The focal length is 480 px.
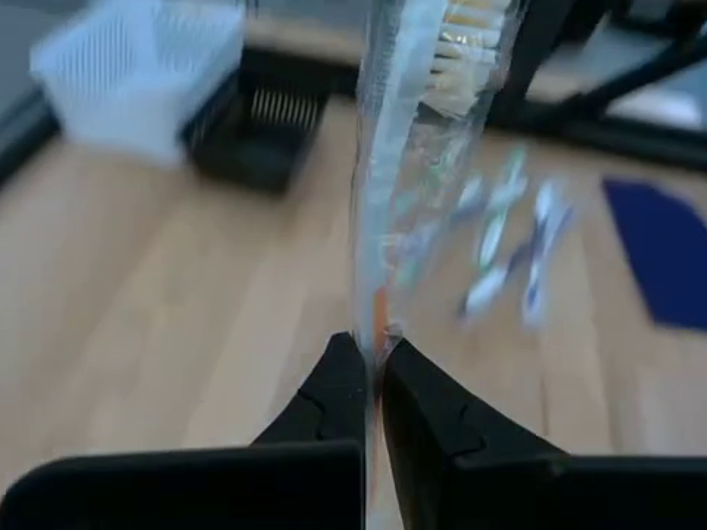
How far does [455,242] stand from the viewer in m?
0.439

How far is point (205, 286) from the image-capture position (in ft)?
1.233

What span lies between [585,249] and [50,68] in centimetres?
51.3

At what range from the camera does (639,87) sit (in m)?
0.499

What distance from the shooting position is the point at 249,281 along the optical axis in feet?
1.257

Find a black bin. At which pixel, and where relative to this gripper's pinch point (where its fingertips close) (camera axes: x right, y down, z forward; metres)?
(251,125), offset (-0.117, -0.173, 0.411)

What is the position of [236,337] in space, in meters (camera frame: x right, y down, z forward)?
(-0.087, 0.054, 0.349)

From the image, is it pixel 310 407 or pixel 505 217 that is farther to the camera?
pixel 505 217

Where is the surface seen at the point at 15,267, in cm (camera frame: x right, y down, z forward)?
(-27.0, 0.2, 36.4)

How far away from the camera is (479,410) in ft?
0.233

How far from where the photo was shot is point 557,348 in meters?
0.377

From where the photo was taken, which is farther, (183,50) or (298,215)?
(183,50)

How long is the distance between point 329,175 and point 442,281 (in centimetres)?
16.1

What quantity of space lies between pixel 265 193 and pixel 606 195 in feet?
1.140

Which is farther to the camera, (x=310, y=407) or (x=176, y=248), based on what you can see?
(x=176, y=248)

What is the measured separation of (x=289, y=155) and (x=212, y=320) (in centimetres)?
21.1

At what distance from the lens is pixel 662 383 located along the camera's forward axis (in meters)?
0.367

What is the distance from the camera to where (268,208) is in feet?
1.443
